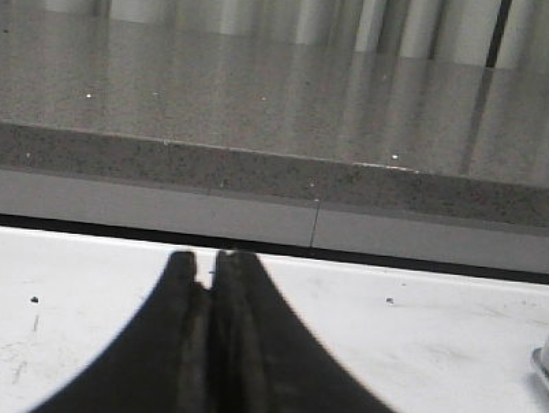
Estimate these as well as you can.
Operator: Could you estimate how far point <372, 52> is from the camera? Use millimeters.
Robot: about 1180 mm
Operator: Who is nearer to the camera, point <366, 186> or point <511, 33>?
Robot: point <366, 186>
Operator: Estimate how far from the lens point <213, 164> is. Use millimeters.
Robot: about 574 mm
Operator: Tell me: point <344, 375> or point <538, 8>, which is nearer the camera?
Robot: point <344, 375>
Operator: Let me know whether point <220, 37> is farther from the camera than 2000 mm. Answer yes or no.
Robot: no
Operator: How far is point <366, 186> from point <511, 33>? Use millimeters.
Robot: about 720 mm
Operator: How far off is point <220, 37> from point <344, 375>? Use millimeters.
Robot: about 1068 mm
